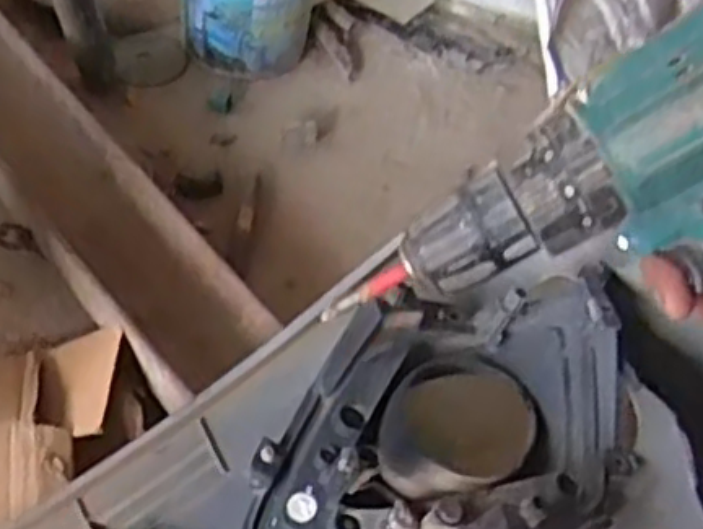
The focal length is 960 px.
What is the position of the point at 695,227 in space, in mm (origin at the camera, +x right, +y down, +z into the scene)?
(124, -13, 353)

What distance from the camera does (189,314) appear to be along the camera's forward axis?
3.081 feet

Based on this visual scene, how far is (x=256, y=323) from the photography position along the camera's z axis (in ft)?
2.91

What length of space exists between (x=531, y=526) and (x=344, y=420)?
146 millimetres

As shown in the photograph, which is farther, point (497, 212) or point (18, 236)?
point (18, 236)

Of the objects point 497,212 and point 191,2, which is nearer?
point 497,212

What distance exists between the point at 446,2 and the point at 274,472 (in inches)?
32.53

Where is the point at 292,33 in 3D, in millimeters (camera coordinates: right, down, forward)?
(-72, -278, 1162)

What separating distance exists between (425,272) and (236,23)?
0.83m

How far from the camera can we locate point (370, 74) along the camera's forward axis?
47.58 inches

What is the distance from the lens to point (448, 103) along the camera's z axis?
120.2 cm

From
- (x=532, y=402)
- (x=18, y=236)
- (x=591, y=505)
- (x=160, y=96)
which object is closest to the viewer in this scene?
(x=591, y=505)

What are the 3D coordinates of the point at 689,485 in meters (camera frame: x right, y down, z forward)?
(0.223, 0.147, 0.643)

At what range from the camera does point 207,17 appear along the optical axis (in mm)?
1137

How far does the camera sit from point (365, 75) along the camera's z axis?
1.21 metres

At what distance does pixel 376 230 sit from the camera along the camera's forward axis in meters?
1.08

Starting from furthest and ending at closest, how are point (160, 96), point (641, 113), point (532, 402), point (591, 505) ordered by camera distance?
point (160, 96)
point (532, 402)
point (591, 505)
point (641, 113)

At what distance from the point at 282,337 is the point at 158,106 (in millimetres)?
503

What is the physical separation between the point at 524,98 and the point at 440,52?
0.13 m

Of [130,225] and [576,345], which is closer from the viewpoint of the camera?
[576,345]

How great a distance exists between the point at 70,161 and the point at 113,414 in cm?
28.8

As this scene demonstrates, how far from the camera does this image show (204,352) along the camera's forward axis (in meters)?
0.93

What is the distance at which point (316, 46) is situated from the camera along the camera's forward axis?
122.0 cm
